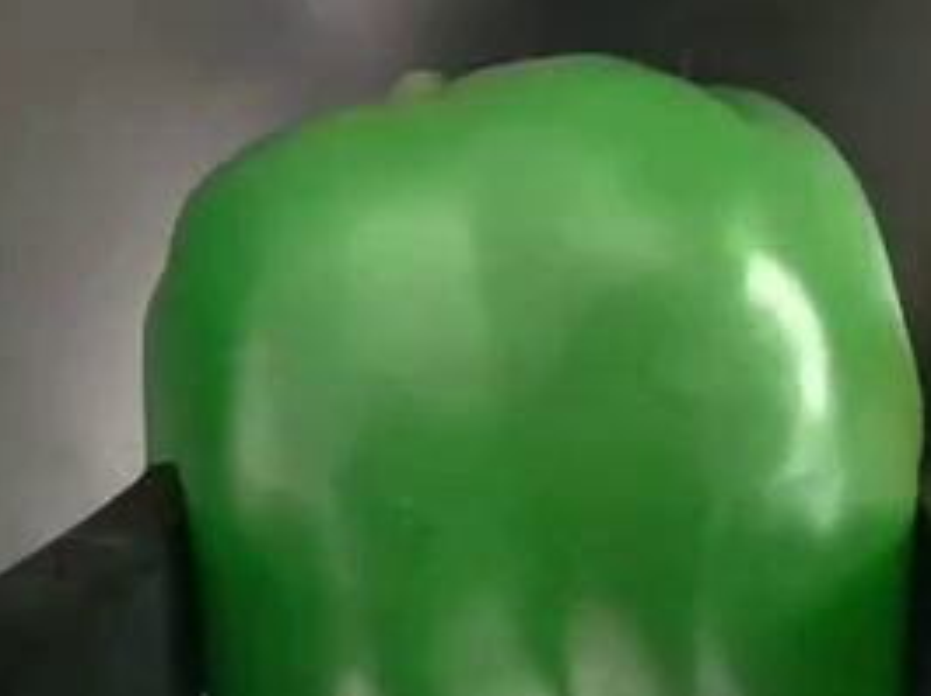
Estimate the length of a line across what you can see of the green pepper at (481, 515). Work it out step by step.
True size ≈ 5.9 cm
Edge pixels: (202, 577), (920, 419)
Size in the image = √((920 - 202)² + (577 - 419)²) = 735 px
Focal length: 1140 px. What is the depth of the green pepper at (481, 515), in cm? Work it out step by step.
Depth = focal length · true size / size in the image = 1140 · 5.9 / 735 = 9.2 cm
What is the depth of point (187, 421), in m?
0.090
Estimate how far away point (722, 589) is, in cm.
8.4
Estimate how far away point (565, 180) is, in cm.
8.5
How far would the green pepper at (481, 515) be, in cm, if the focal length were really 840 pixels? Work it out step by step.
Depth = focal length · true size / size in the image = 840 · 5.9 / 735 = 6.7 cm
